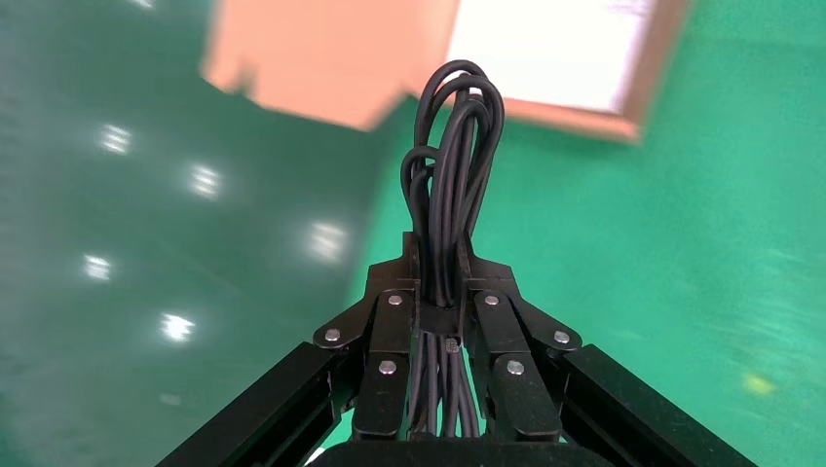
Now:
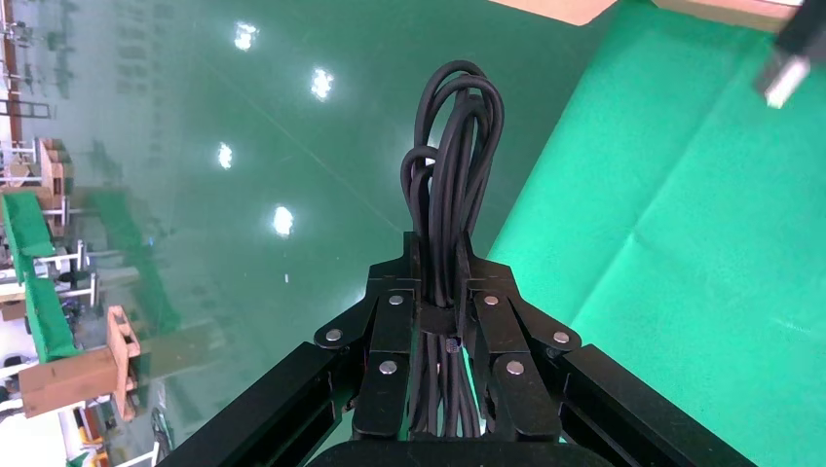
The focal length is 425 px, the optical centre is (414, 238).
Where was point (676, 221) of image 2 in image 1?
hidden
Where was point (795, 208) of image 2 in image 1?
[577, 269]
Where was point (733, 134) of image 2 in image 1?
[514, 209]
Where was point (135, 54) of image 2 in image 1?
out of view
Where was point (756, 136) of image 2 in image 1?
[531, 208]
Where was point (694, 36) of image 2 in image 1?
hidden
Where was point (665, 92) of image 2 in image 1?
hidden
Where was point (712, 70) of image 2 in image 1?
hidden
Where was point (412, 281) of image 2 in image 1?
on the gripper
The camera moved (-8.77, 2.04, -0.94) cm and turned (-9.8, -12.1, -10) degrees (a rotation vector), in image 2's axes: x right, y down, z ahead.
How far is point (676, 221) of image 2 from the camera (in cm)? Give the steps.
In image 1: hidden, so can't triangulate
Estimated depth ≈ 36.2 cm
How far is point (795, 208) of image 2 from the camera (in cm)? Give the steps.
In image 1: (577, 269)
Lens distortion: small
With the camera's turn undone = (577, 269) rotated by (9.8, 12.1, 10) degrees = (687, 235)
Parallax in x = 687 − 795 = -108 px
Pixels from centre = 687 − 414 = 273 px
Depth = (focal length × move right − pixels from centre × move ahead) ÷ parallax = (425 × (-8.77) − 273 × (-0.94)) ÷ (-108) = (-3727.25 − (-256.62)) ÷ (-108) = -3470.63 ÷ (-108) = 32.1 cm
